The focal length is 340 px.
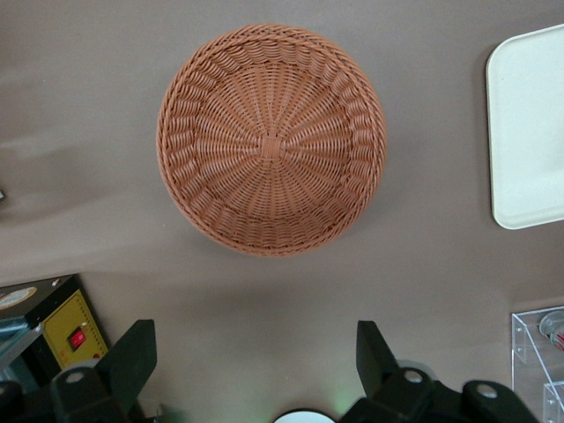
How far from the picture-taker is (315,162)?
481 millimetres

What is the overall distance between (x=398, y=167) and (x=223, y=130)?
0.255m

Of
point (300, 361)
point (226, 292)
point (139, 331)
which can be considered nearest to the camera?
point (139, 331)

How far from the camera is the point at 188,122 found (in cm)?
45.7

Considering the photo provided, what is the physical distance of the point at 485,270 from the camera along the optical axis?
0.544 m

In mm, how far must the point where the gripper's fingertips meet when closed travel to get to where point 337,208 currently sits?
335

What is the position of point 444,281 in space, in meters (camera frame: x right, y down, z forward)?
(0.260, 0.106, 0.552)

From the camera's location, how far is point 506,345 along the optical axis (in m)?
0.592

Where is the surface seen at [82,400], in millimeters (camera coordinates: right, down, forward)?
(-56, 51, 93)

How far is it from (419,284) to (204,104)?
43.0cm

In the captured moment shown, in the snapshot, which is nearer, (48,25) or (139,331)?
(139,331)

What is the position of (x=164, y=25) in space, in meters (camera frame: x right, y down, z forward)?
(-0.155, -0.246, 0.439)

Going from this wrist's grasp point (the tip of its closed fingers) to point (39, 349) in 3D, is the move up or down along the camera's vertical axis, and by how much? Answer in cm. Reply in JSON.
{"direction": "down", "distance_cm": 13.1}

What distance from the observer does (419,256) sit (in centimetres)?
53.9

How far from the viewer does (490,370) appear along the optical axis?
2.003 feet

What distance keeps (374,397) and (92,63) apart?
527 mm

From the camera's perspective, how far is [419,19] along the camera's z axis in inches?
16.89

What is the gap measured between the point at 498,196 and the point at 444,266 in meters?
0.131

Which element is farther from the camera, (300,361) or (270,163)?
(300,361)

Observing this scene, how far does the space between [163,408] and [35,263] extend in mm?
358

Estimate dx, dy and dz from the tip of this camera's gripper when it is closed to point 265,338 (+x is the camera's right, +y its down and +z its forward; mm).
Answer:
(-21, 163, 436)

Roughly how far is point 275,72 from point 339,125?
11.0 centimetres

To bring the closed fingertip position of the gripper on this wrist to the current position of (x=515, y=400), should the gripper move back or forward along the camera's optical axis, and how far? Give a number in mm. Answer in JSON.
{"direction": "back", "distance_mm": 70}

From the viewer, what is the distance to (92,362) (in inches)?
21.90

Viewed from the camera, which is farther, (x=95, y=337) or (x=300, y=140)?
(x=95, y=337)

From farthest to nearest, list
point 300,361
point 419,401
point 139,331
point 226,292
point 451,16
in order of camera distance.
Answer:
1. point 300,361
2. point 226,292
3. point 451,16
4. point 139,331
5. point 419,401

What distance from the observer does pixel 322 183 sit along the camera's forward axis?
490 mm
